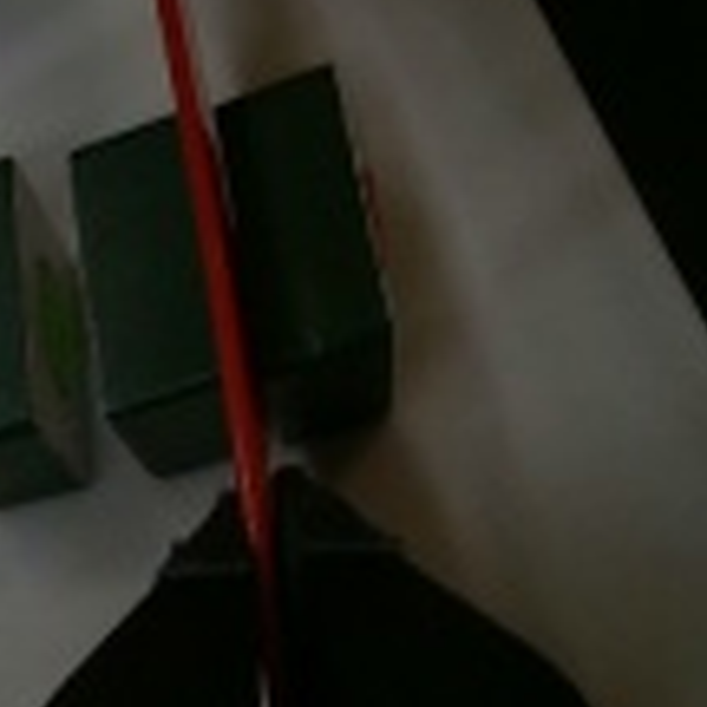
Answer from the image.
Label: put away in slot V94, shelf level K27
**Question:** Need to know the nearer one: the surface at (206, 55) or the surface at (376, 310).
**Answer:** The surface at (376, 310)

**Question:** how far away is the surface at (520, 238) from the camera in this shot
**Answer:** Approximately 18.3 centimetres

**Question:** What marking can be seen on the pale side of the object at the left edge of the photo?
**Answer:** It has a green patch on it.

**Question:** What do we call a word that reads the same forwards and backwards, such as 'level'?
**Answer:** It is called a palindrome.

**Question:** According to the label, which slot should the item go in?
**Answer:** Slot V94

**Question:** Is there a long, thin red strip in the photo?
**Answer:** Yes, there is a long, thin red strip.

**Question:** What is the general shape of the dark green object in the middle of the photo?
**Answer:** A rectangular box or block

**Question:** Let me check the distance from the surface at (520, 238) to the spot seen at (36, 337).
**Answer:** Approximately 8.5 centimetres

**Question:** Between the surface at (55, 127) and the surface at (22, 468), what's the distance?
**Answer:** Approximately 6.1 centimetres

